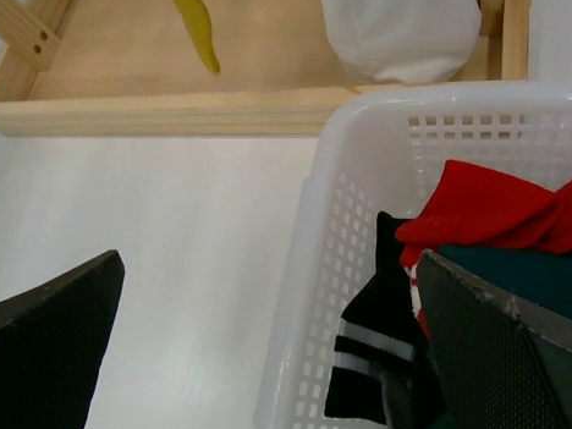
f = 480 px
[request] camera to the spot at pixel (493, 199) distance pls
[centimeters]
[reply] 27 centimeters
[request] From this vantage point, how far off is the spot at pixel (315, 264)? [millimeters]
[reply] 270 millimeters
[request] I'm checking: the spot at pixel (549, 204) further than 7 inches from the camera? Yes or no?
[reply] yes
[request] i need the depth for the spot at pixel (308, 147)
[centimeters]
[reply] 42 centimeters
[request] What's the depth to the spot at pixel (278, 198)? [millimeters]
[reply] 411 millimeters
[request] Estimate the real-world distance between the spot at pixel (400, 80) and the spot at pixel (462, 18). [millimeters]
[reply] 77 millimeters
